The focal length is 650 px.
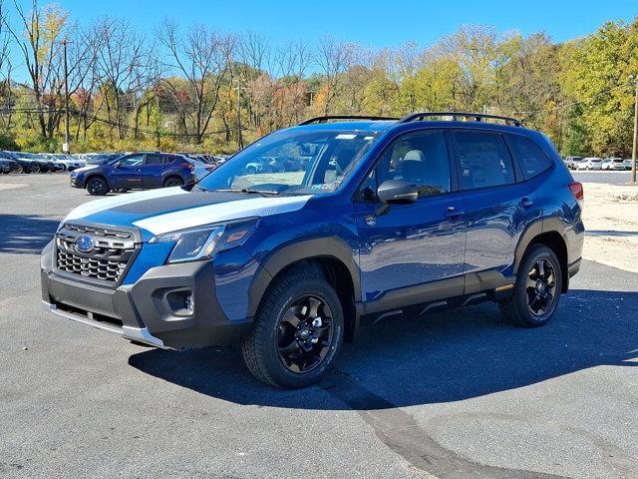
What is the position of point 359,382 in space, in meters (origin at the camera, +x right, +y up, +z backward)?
(0.28, -1.01, -4.59)

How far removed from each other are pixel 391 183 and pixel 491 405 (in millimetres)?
1641

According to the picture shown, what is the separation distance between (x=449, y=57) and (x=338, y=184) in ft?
255

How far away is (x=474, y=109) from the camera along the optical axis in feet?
252

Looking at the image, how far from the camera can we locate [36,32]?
245ft

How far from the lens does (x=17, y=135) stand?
70.9 m

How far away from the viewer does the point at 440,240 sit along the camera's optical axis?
16.7 ft

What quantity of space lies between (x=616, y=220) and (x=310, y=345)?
1593 cm

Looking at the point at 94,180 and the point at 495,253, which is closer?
the point at 495,253

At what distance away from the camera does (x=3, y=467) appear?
323 cm

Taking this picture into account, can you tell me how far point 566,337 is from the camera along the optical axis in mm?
5887

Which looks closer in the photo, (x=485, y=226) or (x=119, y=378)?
(x=119, y=378)

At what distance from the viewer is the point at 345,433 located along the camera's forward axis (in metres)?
3.74

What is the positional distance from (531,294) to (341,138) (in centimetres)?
248

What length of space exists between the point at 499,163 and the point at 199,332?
3.27 metres

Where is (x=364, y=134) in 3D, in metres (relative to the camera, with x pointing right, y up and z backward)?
(0.35, 0.82, -5.07)

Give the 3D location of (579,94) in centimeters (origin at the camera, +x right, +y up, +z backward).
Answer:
(2971, 1653, -7431)

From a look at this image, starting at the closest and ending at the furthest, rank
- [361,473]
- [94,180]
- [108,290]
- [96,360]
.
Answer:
[361,473] < [108,290] < [96,360] < [94,180]

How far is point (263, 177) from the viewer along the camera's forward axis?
16.6ft

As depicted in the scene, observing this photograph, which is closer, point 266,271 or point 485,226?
point 266,271

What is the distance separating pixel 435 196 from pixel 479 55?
3021 inches

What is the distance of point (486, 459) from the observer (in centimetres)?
345

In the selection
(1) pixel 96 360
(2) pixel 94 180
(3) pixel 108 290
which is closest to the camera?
(3) pixel 108 290
